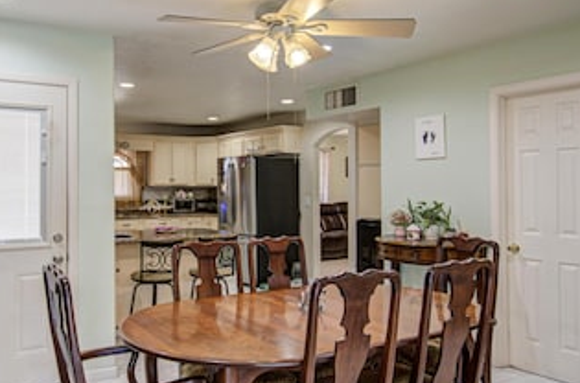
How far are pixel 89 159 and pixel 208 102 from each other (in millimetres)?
3282

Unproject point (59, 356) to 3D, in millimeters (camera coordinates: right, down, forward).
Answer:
(-840, 597, 1926)

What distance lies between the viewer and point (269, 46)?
2823 mm

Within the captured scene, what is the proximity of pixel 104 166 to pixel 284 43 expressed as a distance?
5.38 ft

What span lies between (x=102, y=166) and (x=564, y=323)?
3337mm

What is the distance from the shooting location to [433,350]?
301cm

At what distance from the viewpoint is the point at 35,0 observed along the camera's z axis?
292 centimetres

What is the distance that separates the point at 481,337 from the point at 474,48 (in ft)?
8.68

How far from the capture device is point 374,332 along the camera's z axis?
238 centimetres

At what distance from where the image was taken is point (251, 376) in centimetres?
197

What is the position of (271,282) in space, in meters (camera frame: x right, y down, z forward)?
(-0.13, 0.55, 3.39)

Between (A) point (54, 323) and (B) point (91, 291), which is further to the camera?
(B) point (91, 291)

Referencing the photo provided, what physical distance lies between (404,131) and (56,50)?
9.86 ft

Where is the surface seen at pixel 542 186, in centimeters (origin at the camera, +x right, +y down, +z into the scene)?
(174, -5, 415)

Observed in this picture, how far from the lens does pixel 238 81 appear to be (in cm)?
554

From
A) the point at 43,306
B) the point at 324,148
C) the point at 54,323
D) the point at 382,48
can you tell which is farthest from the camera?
the point at 324,148

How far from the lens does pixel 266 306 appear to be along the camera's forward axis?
2.81 metres

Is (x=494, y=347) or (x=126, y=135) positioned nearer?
(x=494, y=347)

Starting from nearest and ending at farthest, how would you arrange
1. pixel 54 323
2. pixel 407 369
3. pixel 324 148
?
pixel 54 323
pixel 407 369
pixel 324 148

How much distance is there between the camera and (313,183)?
7329 mm

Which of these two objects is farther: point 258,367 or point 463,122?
point 463,122

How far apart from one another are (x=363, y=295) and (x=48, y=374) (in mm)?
2569

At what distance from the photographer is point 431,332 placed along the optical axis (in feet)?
8.37
